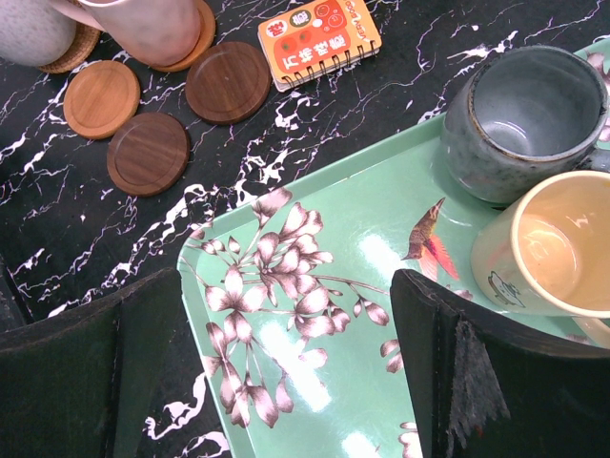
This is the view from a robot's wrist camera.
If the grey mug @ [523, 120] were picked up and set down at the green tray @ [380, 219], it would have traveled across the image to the left.
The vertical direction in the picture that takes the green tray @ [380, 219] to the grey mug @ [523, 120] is up.
